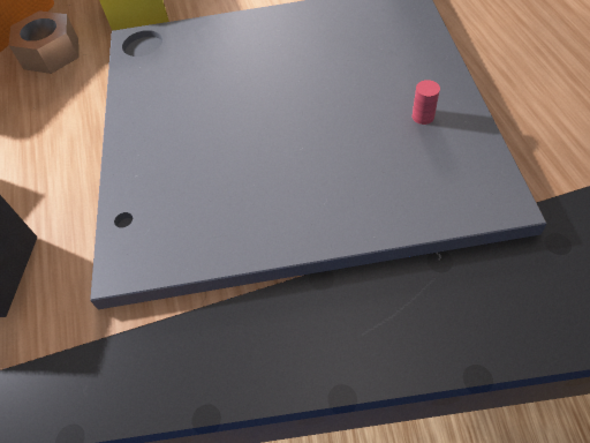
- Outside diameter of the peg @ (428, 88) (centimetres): 1.0
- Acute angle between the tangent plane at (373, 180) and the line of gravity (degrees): 90
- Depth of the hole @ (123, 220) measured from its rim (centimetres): 0.4
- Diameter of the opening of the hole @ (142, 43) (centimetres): 2.3
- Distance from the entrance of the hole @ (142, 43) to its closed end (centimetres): 0.4
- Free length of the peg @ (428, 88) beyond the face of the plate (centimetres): 1.7
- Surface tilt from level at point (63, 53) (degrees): 90
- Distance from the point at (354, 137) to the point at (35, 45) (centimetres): 18.6
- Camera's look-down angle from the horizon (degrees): 55
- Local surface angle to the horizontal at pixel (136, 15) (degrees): 90
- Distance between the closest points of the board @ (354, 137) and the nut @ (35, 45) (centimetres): 2.2
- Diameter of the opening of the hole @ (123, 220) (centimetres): 0.8
